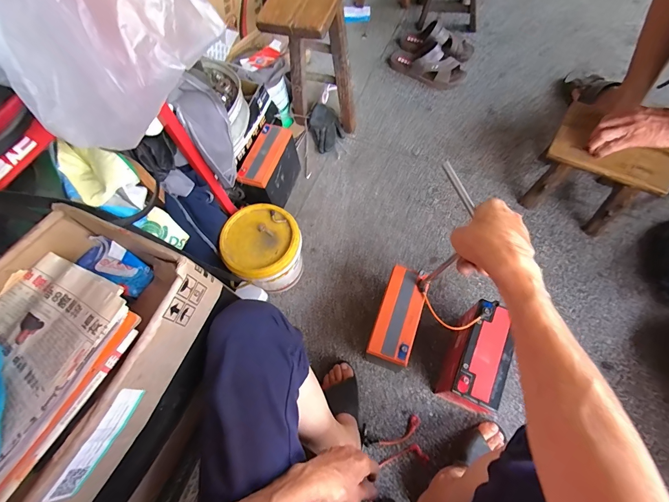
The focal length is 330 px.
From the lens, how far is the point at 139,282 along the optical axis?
17.41 inches

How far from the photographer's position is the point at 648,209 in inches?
33.67

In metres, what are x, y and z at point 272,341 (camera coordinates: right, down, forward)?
(-0.075, 0.110, 0.396)

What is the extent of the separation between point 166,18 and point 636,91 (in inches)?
44.59

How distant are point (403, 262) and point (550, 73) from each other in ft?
2.896

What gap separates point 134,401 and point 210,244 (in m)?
0.402

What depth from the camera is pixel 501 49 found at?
1190 millimetres

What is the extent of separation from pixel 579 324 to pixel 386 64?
1.017 metres

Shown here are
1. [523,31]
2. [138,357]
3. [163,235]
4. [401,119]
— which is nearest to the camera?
[138,357]

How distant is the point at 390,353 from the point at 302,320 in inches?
10.55

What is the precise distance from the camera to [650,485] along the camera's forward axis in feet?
0.574

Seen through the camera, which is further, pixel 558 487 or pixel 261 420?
pixel 261 420

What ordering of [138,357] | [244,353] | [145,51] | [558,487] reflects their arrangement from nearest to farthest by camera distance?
[558,487]
[145,51]
[138,357]
[244,353]

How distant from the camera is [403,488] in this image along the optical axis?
645 mm

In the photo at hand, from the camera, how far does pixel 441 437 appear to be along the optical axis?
0.673m

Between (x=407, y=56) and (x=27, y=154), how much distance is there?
3.798 ft

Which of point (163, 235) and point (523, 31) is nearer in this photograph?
point (163, 235)

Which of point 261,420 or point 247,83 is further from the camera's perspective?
point 247,83

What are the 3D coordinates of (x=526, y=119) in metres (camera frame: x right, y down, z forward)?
(0.602, -0.412, 1.023)

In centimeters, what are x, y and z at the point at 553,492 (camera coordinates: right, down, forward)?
(14.4, 15.9, 21.4)

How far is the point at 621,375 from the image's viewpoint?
0.685 m

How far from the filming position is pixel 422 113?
41.79 inches

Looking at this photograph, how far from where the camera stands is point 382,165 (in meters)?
0.979
